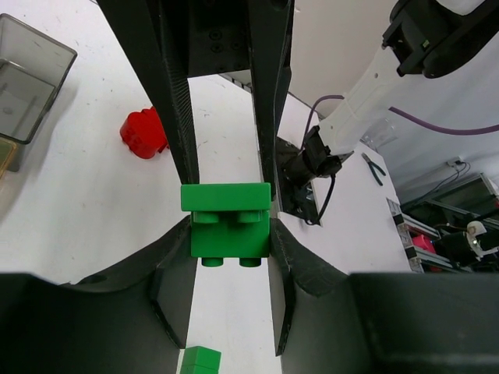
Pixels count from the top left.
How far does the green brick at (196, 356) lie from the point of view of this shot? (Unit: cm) 33.5 centimeters
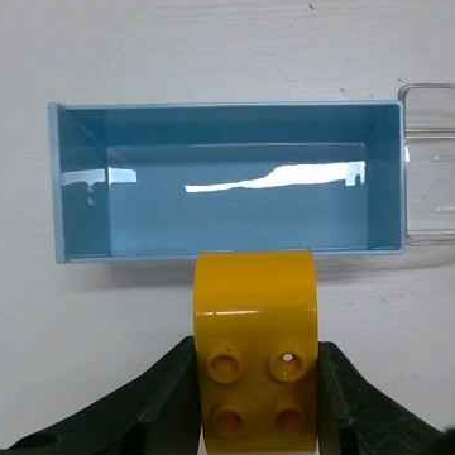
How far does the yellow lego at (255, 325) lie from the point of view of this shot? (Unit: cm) 12.6 centimeters
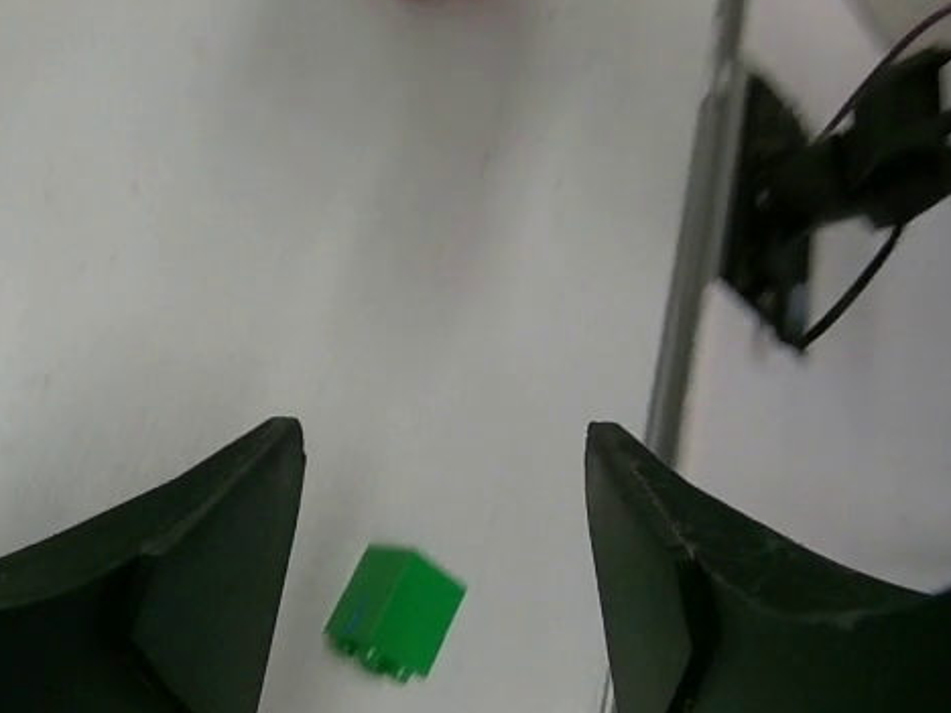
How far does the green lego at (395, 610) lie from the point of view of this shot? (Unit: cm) 29.6 centimeters
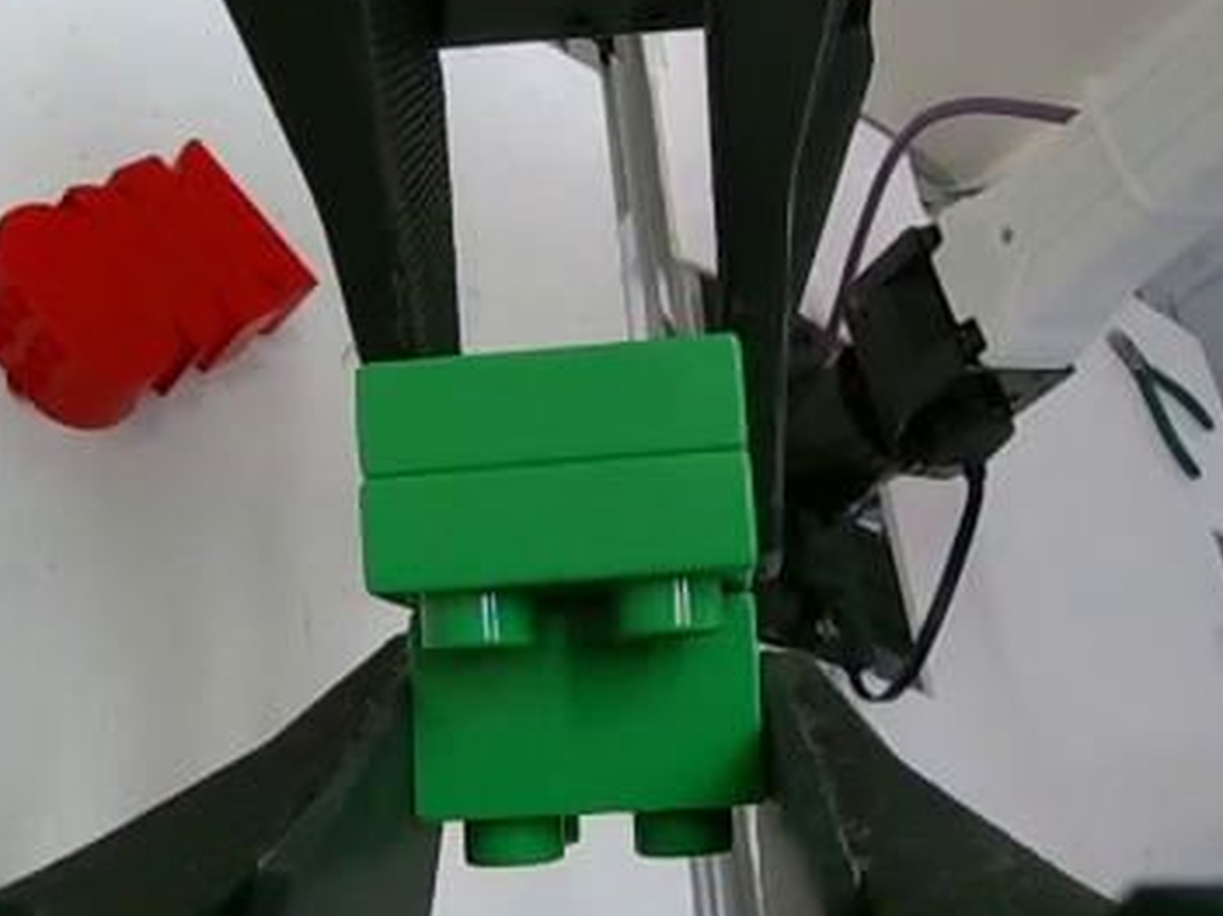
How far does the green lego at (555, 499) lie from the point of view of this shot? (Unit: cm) 11.2 centimeters
